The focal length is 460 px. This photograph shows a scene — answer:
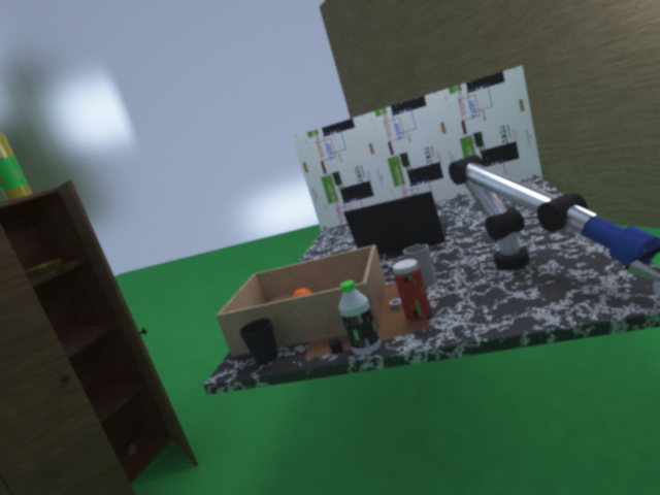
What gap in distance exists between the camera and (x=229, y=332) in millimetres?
1186

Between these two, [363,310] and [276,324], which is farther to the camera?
[276,324]

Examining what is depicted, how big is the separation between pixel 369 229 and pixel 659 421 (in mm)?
1090

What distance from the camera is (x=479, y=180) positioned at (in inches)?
47.00

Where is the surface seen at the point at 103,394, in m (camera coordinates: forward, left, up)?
(2.076, 1.022, -0.664)

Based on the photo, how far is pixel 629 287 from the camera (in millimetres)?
951

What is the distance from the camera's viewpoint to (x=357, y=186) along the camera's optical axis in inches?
88.33

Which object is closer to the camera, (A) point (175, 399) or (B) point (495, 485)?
(B) point (495, 485)

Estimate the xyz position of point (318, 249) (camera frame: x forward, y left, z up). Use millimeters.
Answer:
(2002, 52, -7)

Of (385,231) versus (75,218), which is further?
(75,218)

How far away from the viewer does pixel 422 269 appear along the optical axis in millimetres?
1253

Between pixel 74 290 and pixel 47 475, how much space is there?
759 mm

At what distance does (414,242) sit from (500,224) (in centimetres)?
46.4

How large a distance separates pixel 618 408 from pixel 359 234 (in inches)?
40.97

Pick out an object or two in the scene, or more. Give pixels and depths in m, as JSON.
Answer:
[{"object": "laptop", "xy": [397, 224], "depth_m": 1.580}, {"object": "bottle", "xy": [358, 320], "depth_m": 0.990}, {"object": "cup", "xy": [260, 340], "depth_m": 1.083}, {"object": "jar", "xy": [411, 290], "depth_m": 1.058}]

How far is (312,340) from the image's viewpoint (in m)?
1.15

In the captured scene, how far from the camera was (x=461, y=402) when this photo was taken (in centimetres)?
179.5

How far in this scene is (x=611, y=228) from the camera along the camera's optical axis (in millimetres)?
881
